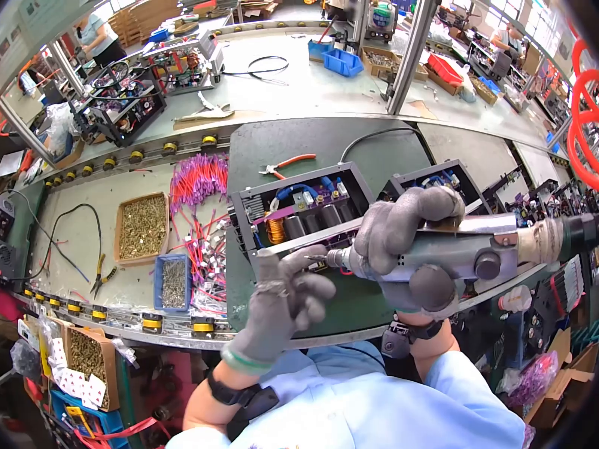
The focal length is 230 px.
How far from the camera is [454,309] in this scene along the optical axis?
0.429 feet

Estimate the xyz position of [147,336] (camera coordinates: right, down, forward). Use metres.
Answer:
(-0.349, 0.270, 0.404)

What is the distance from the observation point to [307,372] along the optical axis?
37.6cm

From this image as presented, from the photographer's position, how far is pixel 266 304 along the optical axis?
0.235m

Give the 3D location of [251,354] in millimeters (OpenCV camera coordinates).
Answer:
(-53, 152, 233)

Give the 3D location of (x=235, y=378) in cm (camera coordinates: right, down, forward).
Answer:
(-7.9, 20.2, 24.2)

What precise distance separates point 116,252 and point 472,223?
775 mm

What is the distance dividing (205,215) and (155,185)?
0.258 m

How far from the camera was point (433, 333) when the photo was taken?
0.235 metres

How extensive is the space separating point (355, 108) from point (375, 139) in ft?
0.495

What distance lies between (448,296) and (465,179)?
0.445 m

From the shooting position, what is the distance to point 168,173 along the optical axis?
0.729 m

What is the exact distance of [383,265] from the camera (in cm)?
15.3

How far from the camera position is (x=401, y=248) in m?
0.139

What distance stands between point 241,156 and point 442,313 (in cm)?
58.3

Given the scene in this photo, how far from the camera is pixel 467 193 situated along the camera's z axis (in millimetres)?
428

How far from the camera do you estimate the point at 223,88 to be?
2.408 ft

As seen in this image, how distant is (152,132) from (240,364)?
30.85 inches
